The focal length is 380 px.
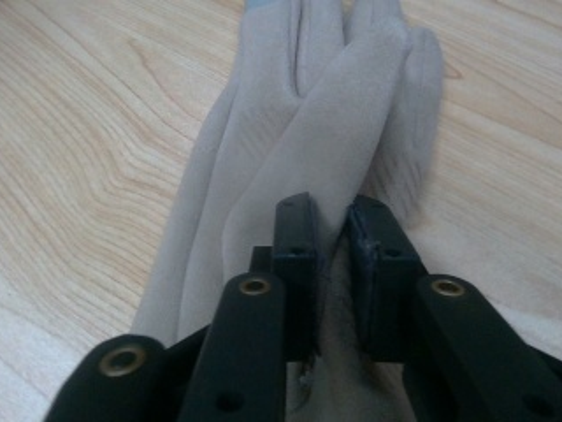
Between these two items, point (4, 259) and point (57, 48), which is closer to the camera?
point (4, 259)

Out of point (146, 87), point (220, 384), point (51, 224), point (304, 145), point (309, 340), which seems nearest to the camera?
point (220, 384)

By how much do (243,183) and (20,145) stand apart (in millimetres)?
93

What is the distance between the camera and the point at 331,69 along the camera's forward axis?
126 millimetres

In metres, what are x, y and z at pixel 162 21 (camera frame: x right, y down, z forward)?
(-0.052, -0.083, 0.168)

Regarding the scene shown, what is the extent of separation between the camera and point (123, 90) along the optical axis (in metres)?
0.151

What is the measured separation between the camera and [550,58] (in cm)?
14.8

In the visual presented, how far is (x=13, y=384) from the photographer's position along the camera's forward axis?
4.17 inches

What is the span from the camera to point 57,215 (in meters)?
0.128

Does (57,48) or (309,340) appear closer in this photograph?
(309,340)

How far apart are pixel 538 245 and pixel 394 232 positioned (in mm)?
63

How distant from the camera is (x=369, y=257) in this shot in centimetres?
7.6

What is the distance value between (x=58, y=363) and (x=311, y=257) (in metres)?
0.083

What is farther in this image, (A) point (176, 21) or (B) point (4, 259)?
(A) point (176, 21)

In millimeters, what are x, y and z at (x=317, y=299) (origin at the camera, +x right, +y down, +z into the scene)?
(8, 18, 79)

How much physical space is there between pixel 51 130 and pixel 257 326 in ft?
0.414

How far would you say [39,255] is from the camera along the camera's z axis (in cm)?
12.2

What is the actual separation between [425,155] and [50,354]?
0.125 m

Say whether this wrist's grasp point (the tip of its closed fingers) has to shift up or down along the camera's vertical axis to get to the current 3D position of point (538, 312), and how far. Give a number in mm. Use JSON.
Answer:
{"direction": "down", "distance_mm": 22}

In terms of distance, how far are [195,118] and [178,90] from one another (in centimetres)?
1.6

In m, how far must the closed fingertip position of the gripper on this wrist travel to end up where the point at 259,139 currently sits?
0.034

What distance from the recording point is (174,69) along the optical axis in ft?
0.507

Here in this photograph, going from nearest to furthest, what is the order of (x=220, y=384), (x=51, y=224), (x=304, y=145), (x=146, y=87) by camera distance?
1. (x=220, y=384)
2. (x=304, y=145)
3. (x=51, y=224)
4. (x=146, y=87)

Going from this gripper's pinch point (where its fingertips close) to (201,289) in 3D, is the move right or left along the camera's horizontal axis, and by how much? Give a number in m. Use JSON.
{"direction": "left", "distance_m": 0.032}

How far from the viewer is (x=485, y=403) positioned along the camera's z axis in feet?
0.148

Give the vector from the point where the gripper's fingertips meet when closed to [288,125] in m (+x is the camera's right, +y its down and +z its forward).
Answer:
(-0.009, -0.032, 0.004)

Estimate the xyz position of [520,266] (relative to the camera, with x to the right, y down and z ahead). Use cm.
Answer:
(7.2, 1.7, 11.2)
